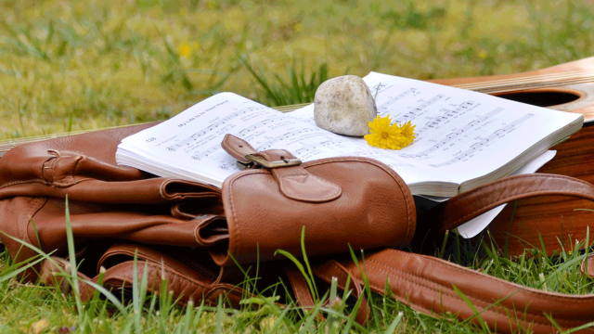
(1) The gray stone less wide than 2cm? Reply YES or NO.
Solution: NO
(2) What's the as-the-crow-flies distance from the open book at (424, 165) to the metal buckle at (273, 163) in cm?
Solution: 13.5cm
(3) Find the depth of the open book. I need it in cm.
Solution: 81.6cm
(4) What's your best estimate of how long the open book is in cm?
Solution: 38.4cm
(5) What is the distance between the gray stone at (344, 106) and the leather flap of bag at (322, 222), measured point to point in cm?
Solution: 21.0cm
(6) Which is the far one, the gray stone or the metal buckle?
Solution: the gray stone
